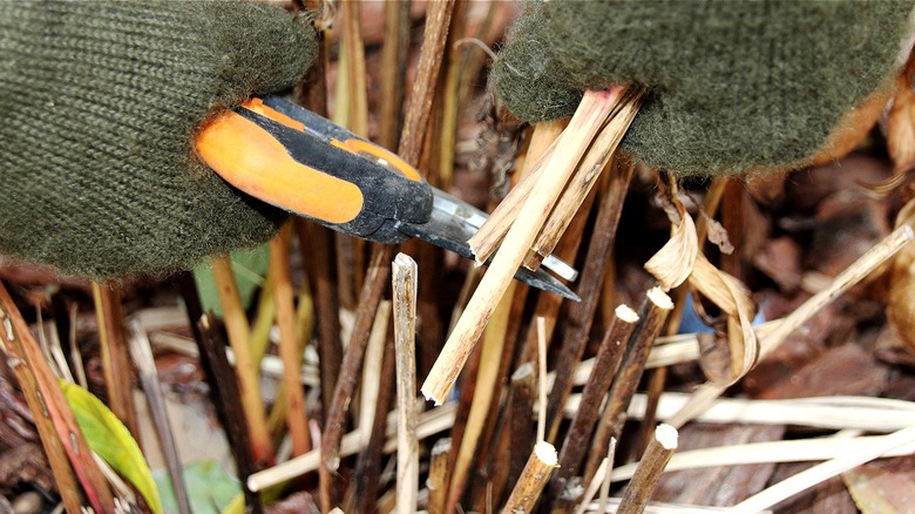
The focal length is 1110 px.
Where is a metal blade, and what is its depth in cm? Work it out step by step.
Pixel: (463, 225)
Endpoints: (402, 223), (578, 298)
Apparent span = sqrt((578 - 402)^2 + (298 - 223)^2) = 191 px
Physical span: about 6.9 cm
Distance = focal length * physical span / apparent span = 1110 * 6.9 / 191 = 40.1 cm
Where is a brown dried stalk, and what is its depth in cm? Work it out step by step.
Pixel: (517, 243)
Endpoints: (428, 398), (614, 88)
Apparent span = sqrt((614 - 428)^2 + (398 - 88)^2) = 362 px
Physical span: about 11.4 cm
Distance = focal length * physical span / apparent span = 1110 * 11.4 / 362 = 35.0 cm
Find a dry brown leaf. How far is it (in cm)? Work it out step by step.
Pixel: (734, 313)
Endpoints: (702, 255), (749, 370)
Apparent span = sqrt((749 - 702)^2 + (370 - 255)^2) = 124 px
Physical span: about 4.6 cm
Distance = focal length * physical span / apparent span = 1110 * 4.6 / 124 = 41.2 cm
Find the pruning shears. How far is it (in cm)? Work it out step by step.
Pixel: (344, 181)
Endpoints: (210, 124), (573, 276)
Apparent span = sqrt((573 - 210)^2 + (276 - 124)^2) = 394 px
Physical span: about 13.3 cm
Distance = focal length * physical span / apparent span = 1110 * 13.3 / 394 = 37.5 cm
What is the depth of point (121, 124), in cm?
35.4
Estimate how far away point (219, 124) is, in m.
0.37
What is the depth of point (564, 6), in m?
0.33
